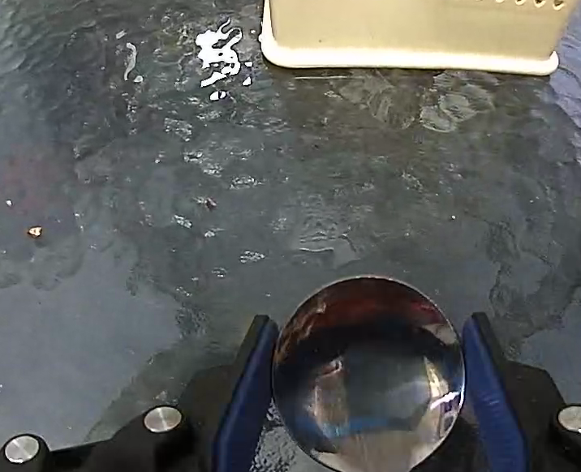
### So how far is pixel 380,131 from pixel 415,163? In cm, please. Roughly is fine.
2 centimeters

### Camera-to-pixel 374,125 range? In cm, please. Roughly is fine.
18 centimeters

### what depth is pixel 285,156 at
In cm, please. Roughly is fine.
17 centimeters

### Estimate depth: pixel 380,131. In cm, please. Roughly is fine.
18 centimeters

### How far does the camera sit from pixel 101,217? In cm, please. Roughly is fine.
16 centimeters

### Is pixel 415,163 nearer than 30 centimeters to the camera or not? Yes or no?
Yes

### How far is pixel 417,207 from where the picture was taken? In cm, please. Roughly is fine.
16 centimeters

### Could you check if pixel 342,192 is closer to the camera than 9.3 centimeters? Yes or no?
No

